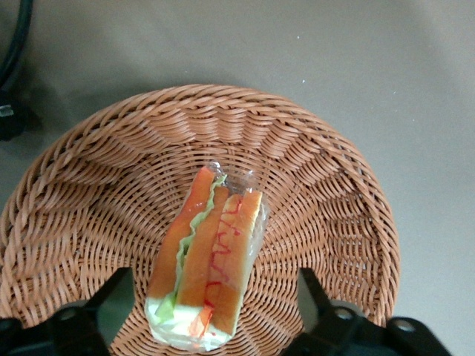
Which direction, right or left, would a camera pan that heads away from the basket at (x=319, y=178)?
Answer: Left
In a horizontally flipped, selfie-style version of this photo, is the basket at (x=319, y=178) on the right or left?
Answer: Left
